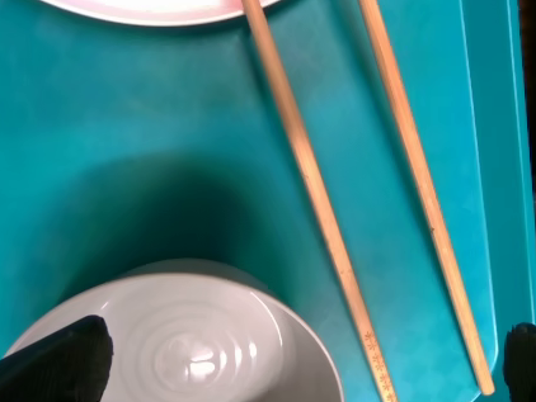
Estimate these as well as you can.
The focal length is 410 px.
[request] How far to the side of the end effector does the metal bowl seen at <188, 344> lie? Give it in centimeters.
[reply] Just about 5.0 centimeters left.
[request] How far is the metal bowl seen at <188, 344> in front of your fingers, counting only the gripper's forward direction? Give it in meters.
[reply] Roughly 0.057 meters.
